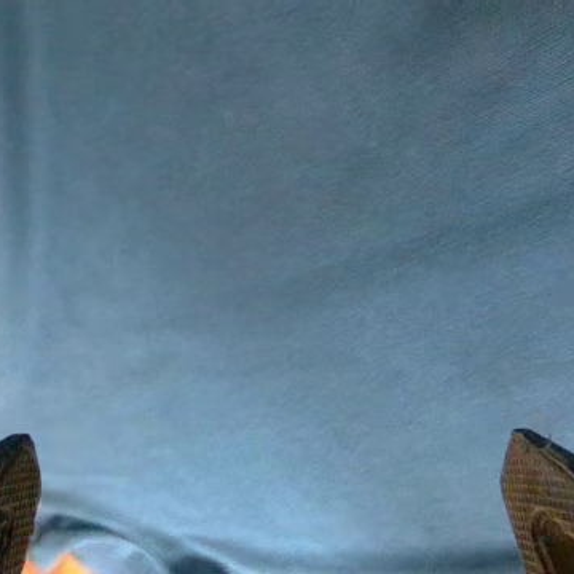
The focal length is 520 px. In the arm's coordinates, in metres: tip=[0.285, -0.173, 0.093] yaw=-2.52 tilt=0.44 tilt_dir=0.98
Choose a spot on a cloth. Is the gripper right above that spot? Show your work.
Cloth: pixel (287, 239)
Spot straight below the gripper: (393, 235)
Offset right in the picture ≈ -0.039 m
Offset up in the picture ≈ -0.011 m
Picture right, in the arm's axes = (cos(yaw), sin(yaw)) = (cos(-2.52), sin(-2.52)) = (-0.813, -0.582)
Picture up, in the arm's axes = (-sin(yaw), cos(yaw)) = (0.582, -0.813)
Move = offset right × picture right + offset up × picture up = -0.039 × (-0.813, -0.582) + (-0.011) × (0.582, -0.813) = (0.025, 0.032) m
Goal = tip + move = (0.285, -0.173) + (0.025, 0.032) = (0.310, -0.141) m
Distance to move = √(0.025² + 0.032²) = 0.041 m
Lined up (within 0.02 m)? 0.041 ≥ 0.02, so no
